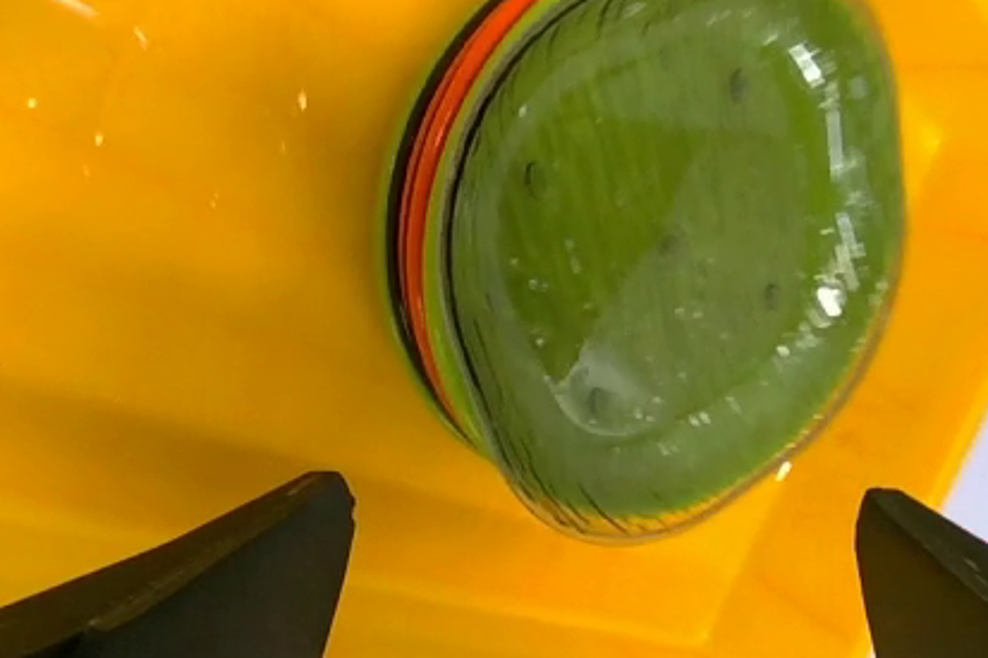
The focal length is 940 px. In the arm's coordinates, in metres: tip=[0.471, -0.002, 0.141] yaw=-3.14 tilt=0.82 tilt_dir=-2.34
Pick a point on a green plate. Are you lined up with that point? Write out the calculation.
Green plate: pixel (675, 254)
Where the gripper would land if it went straight down: (336, 335)
Error right in the picture ~ 0.064 m
Error up in the picture ~ 0.023 m
Picture right, in the arm's axes = (cos(yaw), sin(yaw)) = (cos(-3.14), sin(-3.14)) = (-1.000, -0.002)
Picture up, in the arm's axes = (-sin(yaw), cos(yaw)) = (0.002, -1.000)
Move = error right * picture right + error up * picture up = 0.064 * (-1.000, -0.002) + 0.023 * (0.002, -1.000) = (-0.064, -0.023) m
Goal = tip + move = (0.471, -0.002) + (-0.064, -0.023) = (0.407, -0.025) m
Distance to move = sqrt((-0.064)**2 + (-0.023)**2) = 0.068 m
Lined up (within 0.02 m)? 0.068 >= 0.02, so no
